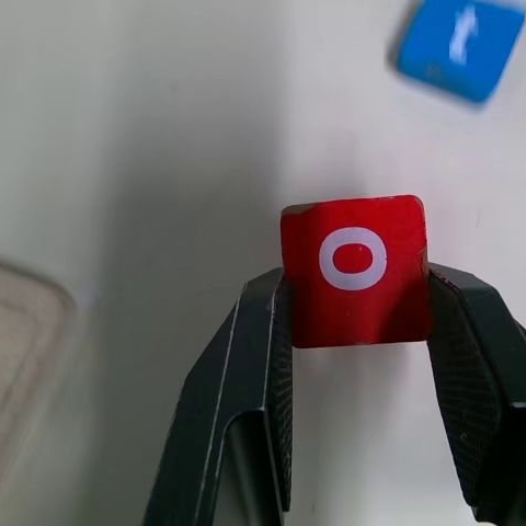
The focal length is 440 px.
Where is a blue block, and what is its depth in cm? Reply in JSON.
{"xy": [457, 44], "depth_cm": 13.3}
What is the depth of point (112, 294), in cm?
12.2
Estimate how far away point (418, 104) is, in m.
0.137
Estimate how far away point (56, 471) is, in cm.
11.2
